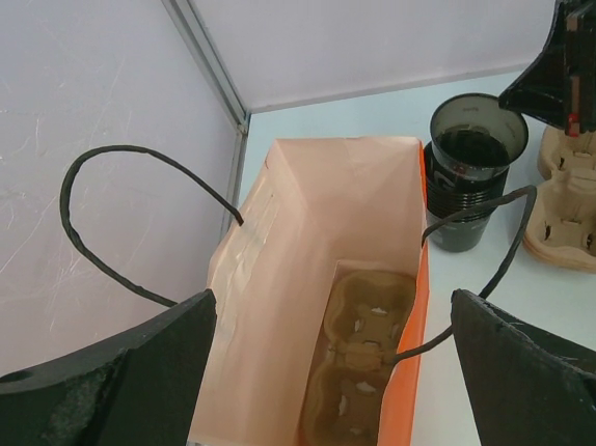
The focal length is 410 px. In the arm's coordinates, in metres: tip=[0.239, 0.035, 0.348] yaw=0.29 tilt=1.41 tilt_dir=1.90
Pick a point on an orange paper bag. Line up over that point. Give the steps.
Orange paper bag: at (333, 204)
Where the gripper would land: (402, 422)
Error right in the image ≈ -0.033 m
Error up in the image ≈ 0.159 m
Image right, in the arm's axes = (cos(yaw), sin(yaw)) = (cos(0.29), sin(0.29)) = (0.958, 0.286)
Image up, in the arm's axes = (-sin(yaw), cos(yaw)) = (-0.286, 0.958)
Move = error right × image right + error up × image up = -0.033 × (0.958, 0.286) + 0.159 × (-0.286, 0.958) = (-0.077, 0.143) m
New position = tip + move = (0.239, 0.035) + (-0.077, 0.143) = (0.162, 0.178) m
Distance to move = √((-0.077)² + 0.143²) = 0.162 m
Lined up before the move (within 0.02 m)? 0.162 ≥ 0.02, so no
